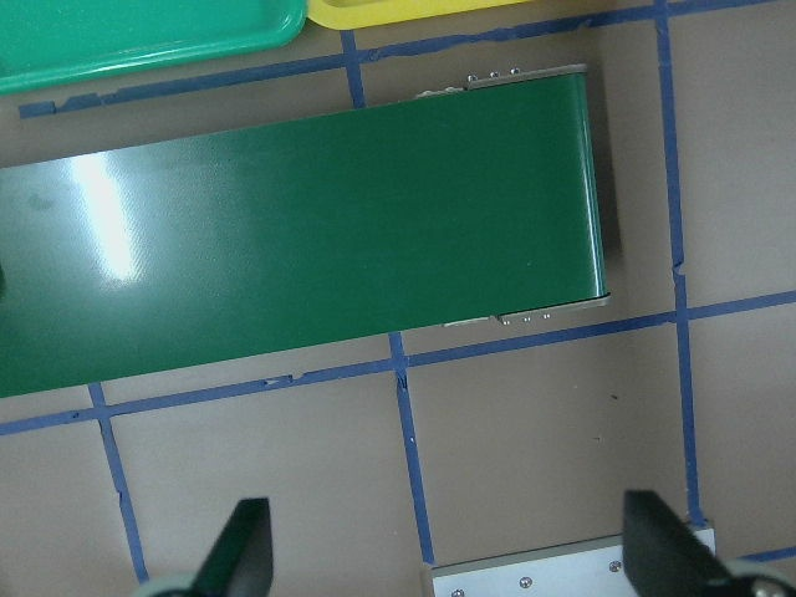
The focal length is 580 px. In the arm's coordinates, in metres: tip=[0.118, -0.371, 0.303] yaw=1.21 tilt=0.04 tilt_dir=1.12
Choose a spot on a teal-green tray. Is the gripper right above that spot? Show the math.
Teal-green tray: pixel (56, 42)
Where the gripper would land: (400, 326)
Error right in the image: about -0.244 m
Error up in the image: about 0.218 m
Image right, in the arm's axes = (cos(yaw), sin(yaw)) = (cos(1.21), sin(1.21)) = (0.353, 0.936)
Image up, in the arm's axes = (-sin(yaw), cos(yaw)) = (-0.936, 0.353)
Move = error right * image right + error up * image up = -0.244 * (0.353, 0.936) + 0.218 * (-0.936, 0.353) = (-0.290, -0.151) m
Goal = tip + move = (0.118, -0.371) + (-0.290, -0.151) = (-0.172, -0.522) m
Distance to move = sqrt((-0.290)^2 + (-0.151)^2) = 0.327 m
Lined up (within 0.02 m)? 0.327 >= 0.02, so no
